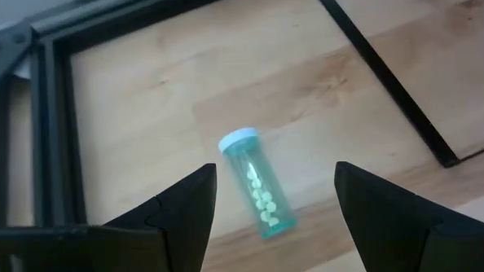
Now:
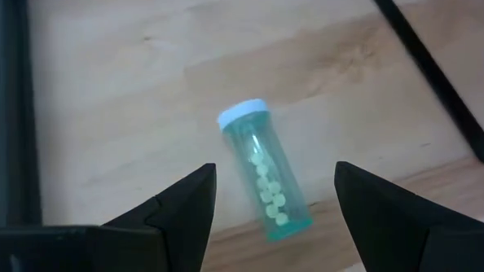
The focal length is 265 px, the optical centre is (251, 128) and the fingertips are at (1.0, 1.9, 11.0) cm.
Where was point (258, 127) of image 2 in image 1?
[249, 150]
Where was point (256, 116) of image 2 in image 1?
[247, 141]
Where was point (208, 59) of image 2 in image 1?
[210, 96]
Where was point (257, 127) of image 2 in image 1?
[249, 150]
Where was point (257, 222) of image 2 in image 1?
[253, 226]
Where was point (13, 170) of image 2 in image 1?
[66, 194]
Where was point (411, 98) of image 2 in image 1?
[379, 115]
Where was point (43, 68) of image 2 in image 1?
[84, 113]
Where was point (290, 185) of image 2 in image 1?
[278, 195]
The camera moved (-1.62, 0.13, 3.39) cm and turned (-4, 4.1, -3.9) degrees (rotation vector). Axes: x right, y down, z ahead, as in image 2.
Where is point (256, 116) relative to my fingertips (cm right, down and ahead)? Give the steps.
In image 1: (247, 141)
Lens distortion: small
Corrected for the turn = (247, 141) rotated by (4, -4.1, 3.9) degrees = (228, 122)
Disparity in x = 228 - 256 = -28 px
Pixels from centre = 228 - 251 = -23 px
Depth = (focal length × move right - pixels from centre × move ahead) / disparity = (265 × (-1.62) - (-23) × 3.39) / (-28) = (-429.3 - (-77.97)) / (-28) = -351.33 / (-28) = 12.5 cm
Right of the camera = (x - centre x) × depth / focal length = (256 - 251) × 12.5 / 265 = 0.2 cm
Down from the camera = (y - centre y) × depth / focal length = (116 - 128) × 12.5 / 265 = -0.6 cm
Offset = (right, down, depth) - fingertips = (0.2, -0.6, 12.5) - (1.0, 1.9, 11.0) = (-0.8, -2.5, 1.5) cm
Between the fingers? no
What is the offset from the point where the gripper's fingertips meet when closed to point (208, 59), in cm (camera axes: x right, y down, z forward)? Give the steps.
In image 1: (210, 96)
Lens distortion: small
Corrected for the turn = (210, 96) rotated by (4, -4.1, 3.9) degrees = (193, 73)
Disparity in x = 193 - 208 = -15 px
Pixels from centre = 193 - 251 = -58 px
Depth = (focal length × move right - pixels from centre × move ahead) / disparity = (265 × (-1.62) - (-58) × 3.39) / (-15) = (-429.3 - (-196.62)) / (-15) = -232.68 / (-15) = 15.5 cm
Right of the camera = (x - centre x) × depth / focal length = (208 - 251) × 15.5 / 265 = -2.5 cm
Down from the camera = (y - centre y) × depth / focal length = (59 - 128) × 15.5 / 265 = -4.0 cm
Offset = (right, down, depth) - fingertips = (-2.5, -4.0, 15.5) - (1.0, 1.9, 11.0) = (-3.5, -5.9, 4.5) cm
Between the fingers? no
